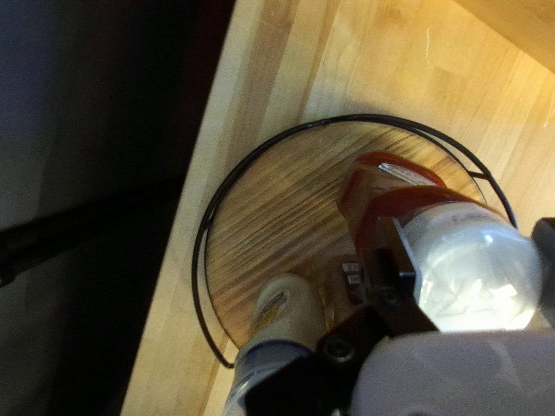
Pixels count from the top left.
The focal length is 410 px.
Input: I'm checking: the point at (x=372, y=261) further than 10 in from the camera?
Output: nope
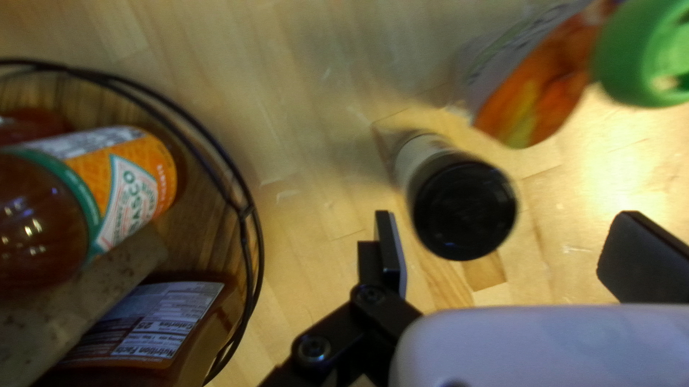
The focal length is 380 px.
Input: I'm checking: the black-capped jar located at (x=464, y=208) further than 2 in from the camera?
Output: yep
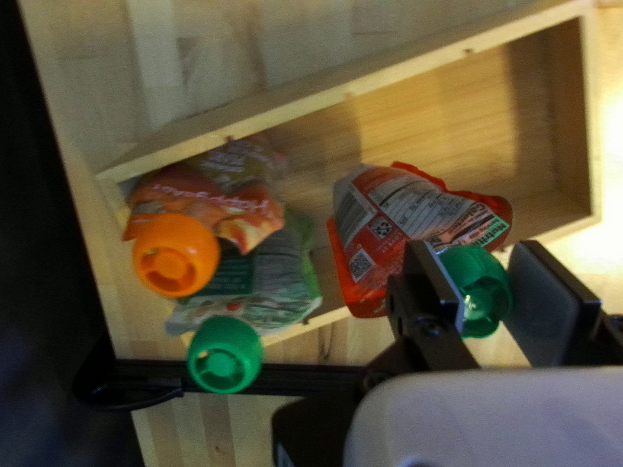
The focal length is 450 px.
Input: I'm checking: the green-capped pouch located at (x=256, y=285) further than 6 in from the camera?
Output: yep
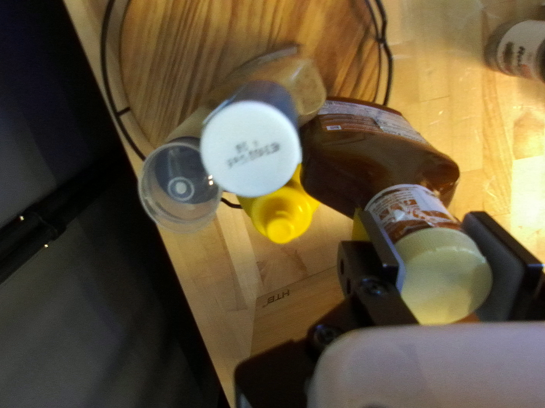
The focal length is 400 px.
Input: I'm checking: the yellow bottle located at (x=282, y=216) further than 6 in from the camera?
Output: yep
